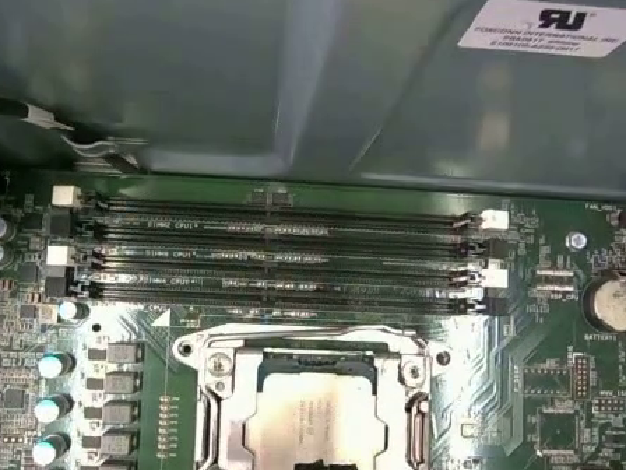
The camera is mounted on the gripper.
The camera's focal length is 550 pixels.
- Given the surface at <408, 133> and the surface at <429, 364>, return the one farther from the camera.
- The surface at <429, 364>.
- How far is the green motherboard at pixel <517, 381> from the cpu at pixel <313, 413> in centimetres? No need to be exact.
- 8cm.
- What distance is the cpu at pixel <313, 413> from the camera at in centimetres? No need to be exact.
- 19cm.
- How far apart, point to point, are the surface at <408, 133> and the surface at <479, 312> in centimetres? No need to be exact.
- 8cm.
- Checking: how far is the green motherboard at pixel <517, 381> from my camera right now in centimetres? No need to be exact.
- 21cm.
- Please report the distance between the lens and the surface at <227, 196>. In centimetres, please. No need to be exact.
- 21cm.
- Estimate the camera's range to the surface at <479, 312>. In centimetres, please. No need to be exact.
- 20cm.
